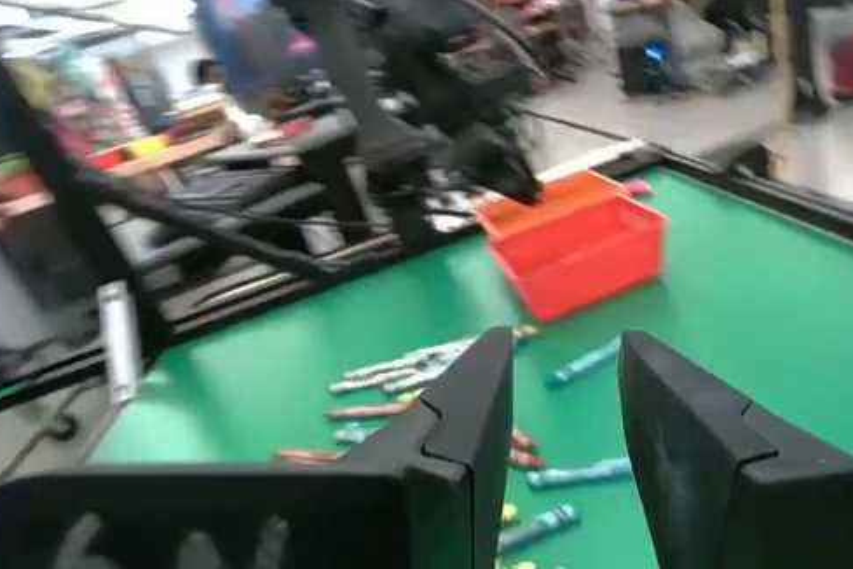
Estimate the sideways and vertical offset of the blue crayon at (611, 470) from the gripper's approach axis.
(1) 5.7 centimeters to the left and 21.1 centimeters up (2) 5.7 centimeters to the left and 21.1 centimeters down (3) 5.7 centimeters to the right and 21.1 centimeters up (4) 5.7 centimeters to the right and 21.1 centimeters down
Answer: 4
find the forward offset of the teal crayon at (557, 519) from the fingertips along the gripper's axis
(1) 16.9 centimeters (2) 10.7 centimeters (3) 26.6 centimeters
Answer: 1
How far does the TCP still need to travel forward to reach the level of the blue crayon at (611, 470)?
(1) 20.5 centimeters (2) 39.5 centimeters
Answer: 1
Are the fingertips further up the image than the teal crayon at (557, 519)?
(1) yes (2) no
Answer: 1
